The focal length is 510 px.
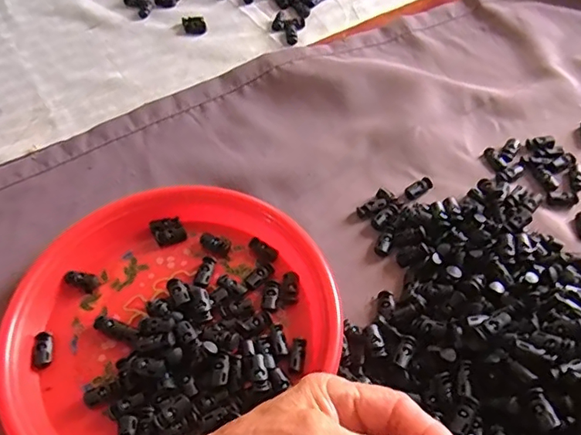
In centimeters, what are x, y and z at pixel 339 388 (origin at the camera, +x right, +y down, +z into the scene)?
(2.4, 8.3, 25.0)

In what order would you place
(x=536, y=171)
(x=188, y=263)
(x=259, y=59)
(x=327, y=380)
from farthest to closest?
(x=259, y=59), (x=536, y=171), (x=188, y=263), (x=327, y=380)

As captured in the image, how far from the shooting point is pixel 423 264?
0.436 m

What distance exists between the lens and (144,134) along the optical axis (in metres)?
0.549

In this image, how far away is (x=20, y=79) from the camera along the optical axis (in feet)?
1.990

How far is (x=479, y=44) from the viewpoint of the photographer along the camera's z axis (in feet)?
2.067

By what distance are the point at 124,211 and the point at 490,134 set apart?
0.376m

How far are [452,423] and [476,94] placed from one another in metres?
0.367

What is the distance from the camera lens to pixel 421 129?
0.533 metres

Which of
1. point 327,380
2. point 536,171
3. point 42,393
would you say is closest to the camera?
point 327,380

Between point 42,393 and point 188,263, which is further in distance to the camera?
point 188,263

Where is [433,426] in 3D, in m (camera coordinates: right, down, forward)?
(0.064, 0.094, 0.230)

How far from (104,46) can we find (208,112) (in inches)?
7.26

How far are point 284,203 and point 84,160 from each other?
0.212 meters

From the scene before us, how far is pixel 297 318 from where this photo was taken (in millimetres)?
418

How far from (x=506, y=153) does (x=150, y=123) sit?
1.231 feet

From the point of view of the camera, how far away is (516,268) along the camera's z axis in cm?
42.2

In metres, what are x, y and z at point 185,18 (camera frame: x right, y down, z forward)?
(-0.134, -0.254, 0.652)

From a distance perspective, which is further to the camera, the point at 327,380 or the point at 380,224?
the point at 380,224

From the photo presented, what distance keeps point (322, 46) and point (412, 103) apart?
0.466ft

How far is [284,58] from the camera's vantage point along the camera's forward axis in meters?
0.586

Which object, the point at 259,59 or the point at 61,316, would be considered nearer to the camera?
the point at 61,316

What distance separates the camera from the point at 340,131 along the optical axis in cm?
53.3
